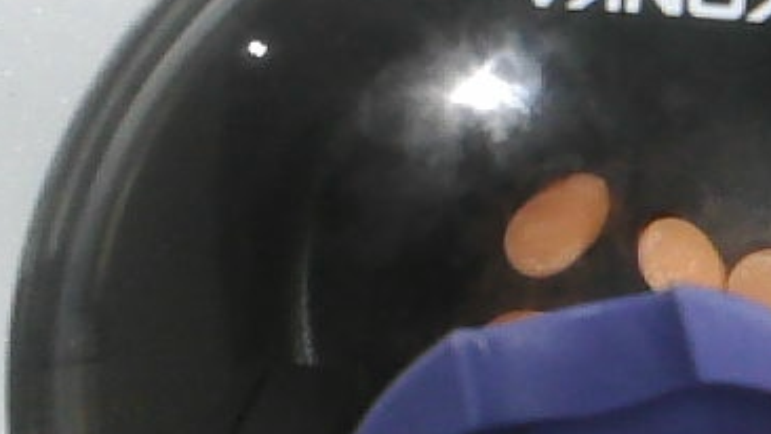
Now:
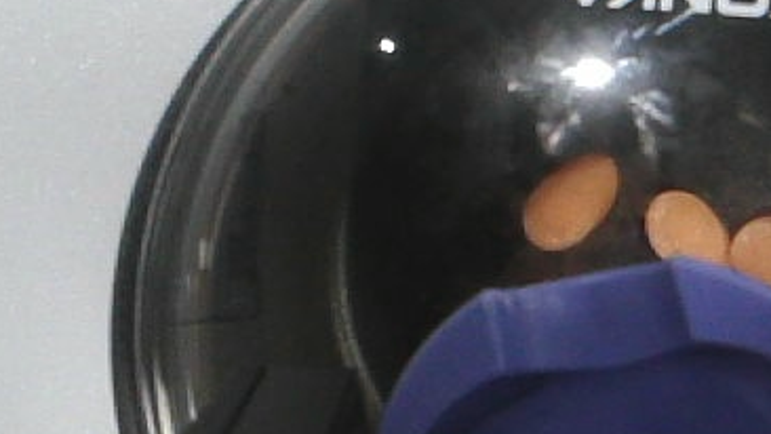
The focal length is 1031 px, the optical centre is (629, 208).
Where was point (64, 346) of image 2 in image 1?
out of view
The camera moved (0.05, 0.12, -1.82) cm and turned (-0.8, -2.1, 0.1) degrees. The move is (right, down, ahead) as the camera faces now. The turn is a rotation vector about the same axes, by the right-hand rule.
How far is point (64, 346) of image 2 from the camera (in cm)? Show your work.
In image 1: out of view, so can't triangulate
Depth by eye ~ 26.0 cm
